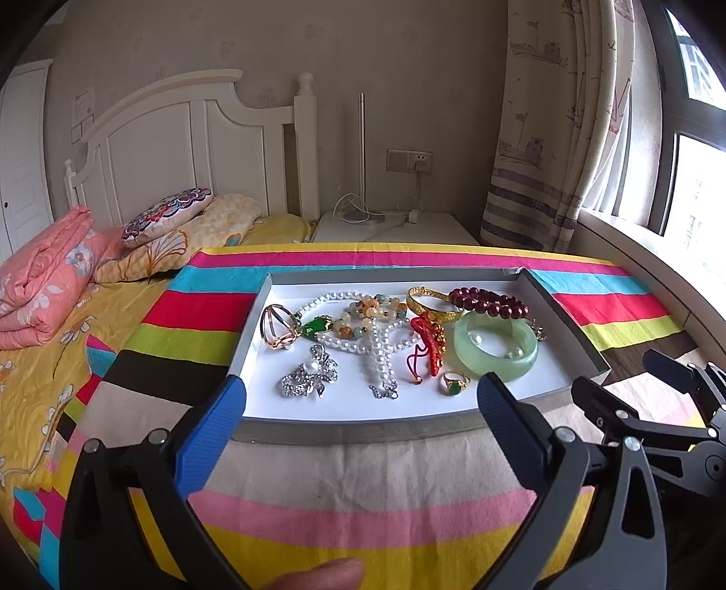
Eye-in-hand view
Camera distance of the white headboard located at (182, 149)? [metres] Answer: approximately 0.857 m
Camera distance of the spot at (320, 436)? [metres] Answer: approximately 0.150 m
Camera distance of the spot at (556, 402)? [metres] Answer: approximately 0.160 m
Camera distance of the spot at (357, 538)? [metres] Answer: approximately 0.108 m
Camera distance of the spot at (350, 538)? [metres] Answer: approximately 0.108 m
Camera distance of the spot at (482, 313)? [metres] Answer: approximately 0.233 m
Estimate how far from the lens the spot at (547, 399) is. [metres] Answer: approximately 0.153 m
